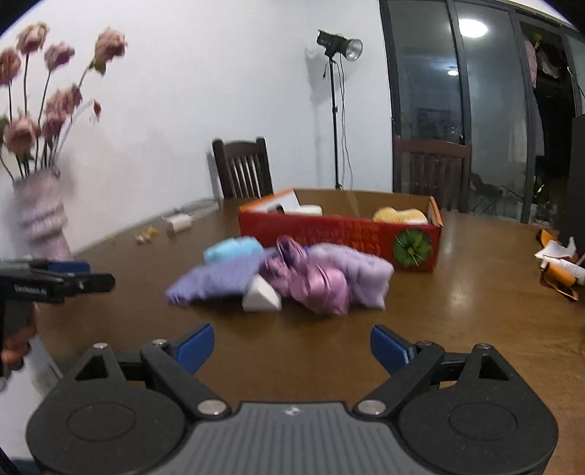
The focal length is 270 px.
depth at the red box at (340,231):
0.388 metres
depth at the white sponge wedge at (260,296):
0.290 metres
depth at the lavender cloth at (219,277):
0.305 metres
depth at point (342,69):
1.624 metres
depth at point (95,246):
0.596 metres
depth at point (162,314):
0.304 metres
